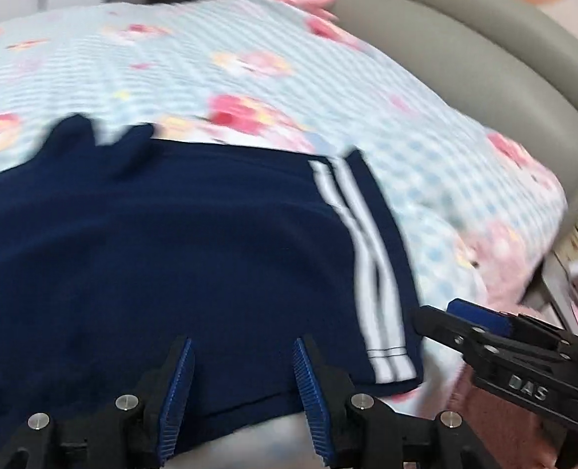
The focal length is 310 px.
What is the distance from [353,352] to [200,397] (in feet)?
0.30

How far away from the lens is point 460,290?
246 mm

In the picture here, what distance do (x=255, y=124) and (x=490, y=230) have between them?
0.30m

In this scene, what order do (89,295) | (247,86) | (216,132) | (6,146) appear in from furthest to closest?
(247,86), (216,132), (6,146), (89,295)

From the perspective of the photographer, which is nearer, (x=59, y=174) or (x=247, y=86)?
(x=59, y=174)

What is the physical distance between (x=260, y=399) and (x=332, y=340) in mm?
55

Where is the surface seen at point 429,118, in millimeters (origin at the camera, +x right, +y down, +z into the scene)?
(269, -219, 504)

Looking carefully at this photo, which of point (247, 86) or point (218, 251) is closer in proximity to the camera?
point (218, 251)

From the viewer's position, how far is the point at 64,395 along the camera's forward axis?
0.311 ft

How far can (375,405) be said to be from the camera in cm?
7.4

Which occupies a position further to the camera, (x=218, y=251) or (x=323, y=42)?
(x=323, y=42)

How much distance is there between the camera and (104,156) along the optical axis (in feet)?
0.67

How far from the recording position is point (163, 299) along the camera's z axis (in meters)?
0.15

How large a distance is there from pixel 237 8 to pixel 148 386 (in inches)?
40.60

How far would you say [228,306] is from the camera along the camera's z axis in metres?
0.16

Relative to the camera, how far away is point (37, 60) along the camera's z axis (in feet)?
1.22

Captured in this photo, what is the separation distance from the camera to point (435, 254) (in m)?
0.27

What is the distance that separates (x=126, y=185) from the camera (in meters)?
0.20

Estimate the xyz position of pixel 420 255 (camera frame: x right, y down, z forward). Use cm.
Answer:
(12.0, 1.6, 26.1)

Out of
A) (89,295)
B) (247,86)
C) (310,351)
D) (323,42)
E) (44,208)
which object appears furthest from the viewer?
(323,42)

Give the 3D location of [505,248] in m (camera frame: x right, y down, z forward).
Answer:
(0.258, 0.009, 0.296)

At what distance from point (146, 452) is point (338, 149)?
1.146ft

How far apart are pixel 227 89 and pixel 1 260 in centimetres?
36.0
